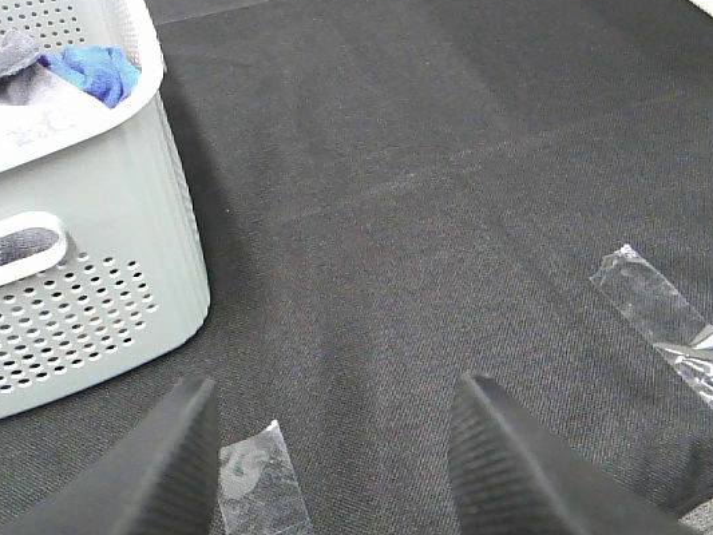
(1) How far away does the tape strip at (264, 507) sit from the point where this was shot?
Solution: about 375 mm
(2) How far away does the spot at (146, 289) sit from the point where this was shot?
Solution: about 382 mm
(3) How far away does the grey perforated basket at (80, 305) sit from the point where this was shot?
Solution: about 363 mm
(4) How far away does the smaller blue cloth at (94, 74) sit from the point where this was shot?
Solution: about 493 mm
(5) How far away does the spot at (20, 230) sit from the point where this was shot?
Solution: about 304 mm
(6) How far away does the spot at (174, 401) sit from the point where this was shot?
Solution: about 103 mm
